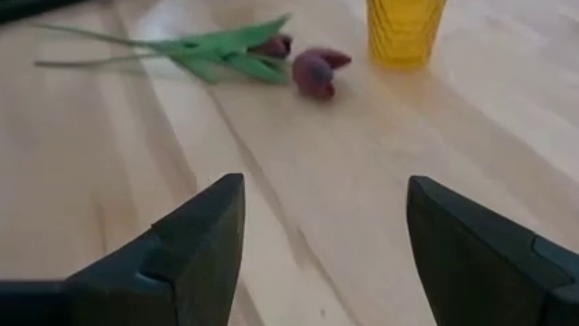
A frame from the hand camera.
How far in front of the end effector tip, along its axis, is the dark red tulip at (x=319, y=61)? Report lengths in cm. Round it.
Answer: About 28 centimetres.
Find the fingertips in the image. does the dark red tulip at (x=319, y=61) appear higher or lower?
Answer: Higher.
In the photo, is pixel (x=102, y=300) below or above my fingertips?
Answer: Below.
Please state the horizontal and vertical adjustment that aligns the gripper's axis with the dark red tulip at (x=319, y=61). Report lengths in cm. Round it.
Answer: Right 2 centimetres, down 4 centimetres.
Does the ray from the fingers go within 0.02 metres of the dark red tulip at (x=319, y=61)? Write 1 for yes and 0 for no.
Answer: 0
